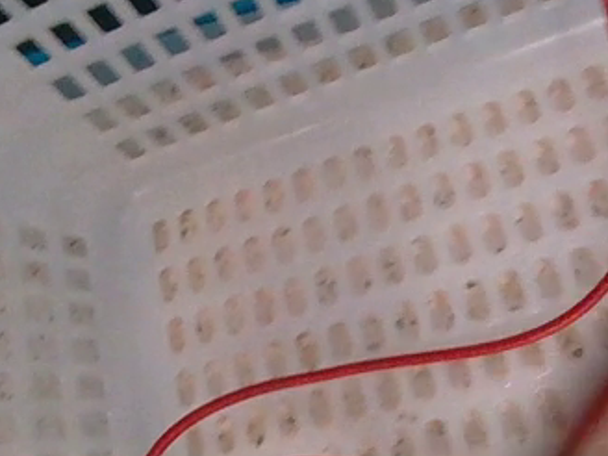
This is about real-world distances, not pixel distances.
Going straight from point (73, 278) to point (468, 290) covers 10 cm.
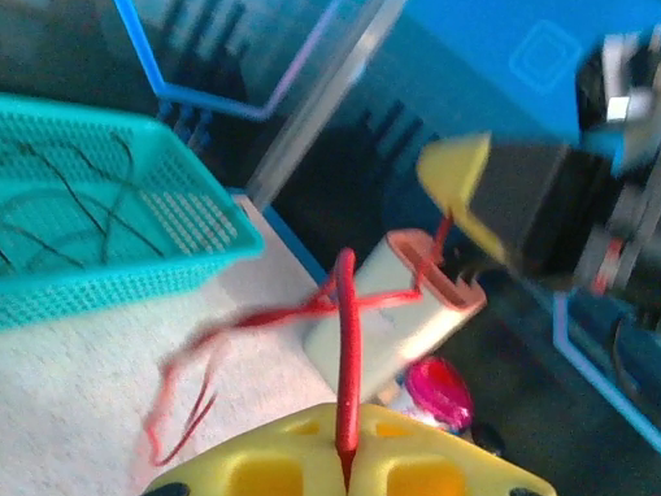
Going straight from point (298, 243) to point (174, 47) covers 40 cm.
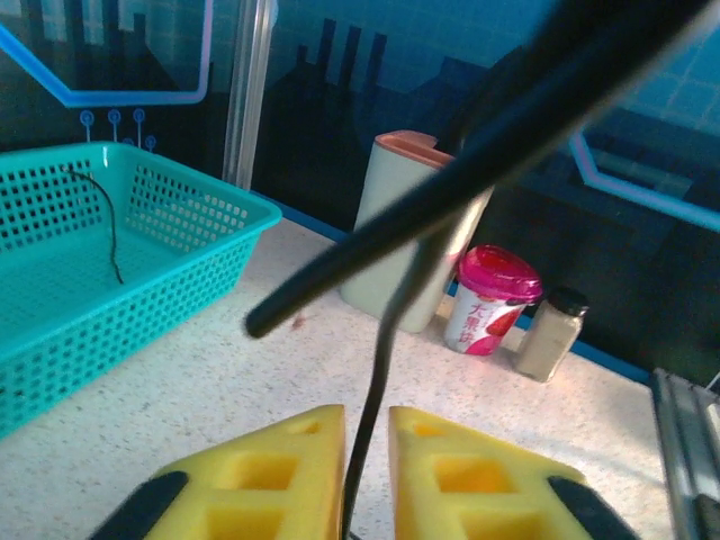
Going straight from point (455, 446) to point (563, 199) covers 58 cm.
